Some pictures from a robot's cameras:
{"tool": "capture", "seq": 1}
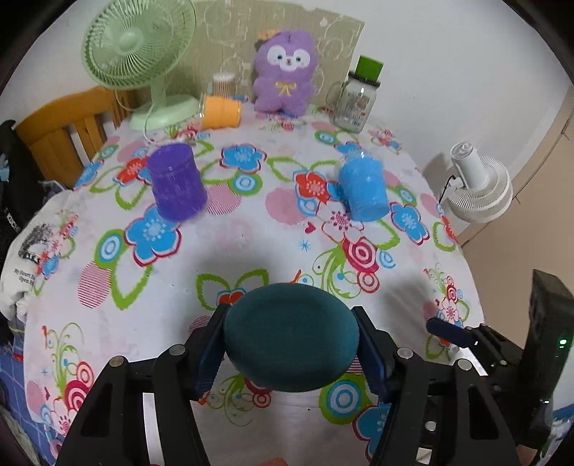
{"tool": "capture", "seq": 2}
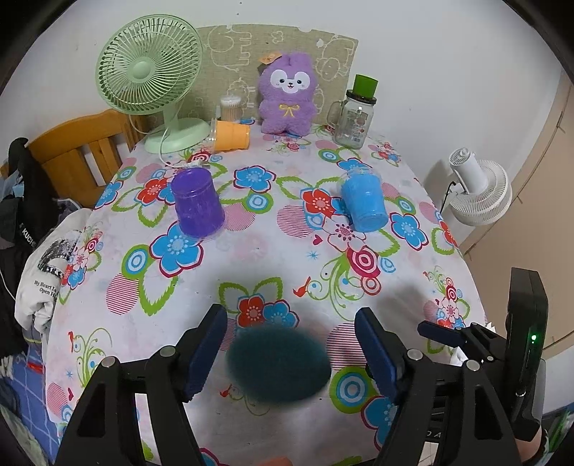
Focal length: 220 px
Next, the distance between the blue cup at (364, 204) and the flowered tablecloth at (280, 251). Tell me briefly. roughly 133 millimeters
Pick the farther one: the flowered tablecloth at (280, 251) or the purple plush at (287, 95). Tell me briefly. The farther one is the purple plush.
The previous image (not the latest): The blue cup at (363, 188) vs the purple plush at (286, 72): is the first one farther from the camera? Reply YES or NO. NO.
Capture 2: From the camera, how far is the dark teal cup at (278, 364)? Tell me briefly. It's roughly 207 millimeters from the lens.
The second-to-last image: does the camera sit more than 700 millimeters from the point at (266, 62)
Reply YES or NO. NO.
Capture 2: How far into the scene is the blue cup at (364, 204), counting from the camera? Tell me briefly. 291 millimeters or so.
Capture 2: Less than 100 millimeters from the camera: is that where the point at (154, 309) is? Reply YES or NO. NO.
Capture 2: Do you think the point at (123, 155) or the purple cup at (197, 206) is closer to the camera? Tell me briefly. the purple cup at (197, 206)
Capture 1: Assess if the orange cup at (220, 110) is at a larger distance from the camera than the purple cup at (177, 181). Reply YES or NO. YES.
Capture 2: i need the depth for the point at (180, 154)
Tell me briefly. It's 404 millimeters away.
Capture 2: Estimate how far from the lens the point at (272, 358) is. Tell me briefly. The depth is 210 millimeters.
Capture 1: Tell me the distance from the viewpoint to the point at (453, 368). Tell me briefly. I'd estimate 62 millimeters.
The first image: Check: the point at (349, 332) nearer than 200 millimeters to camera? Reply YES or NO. YES.
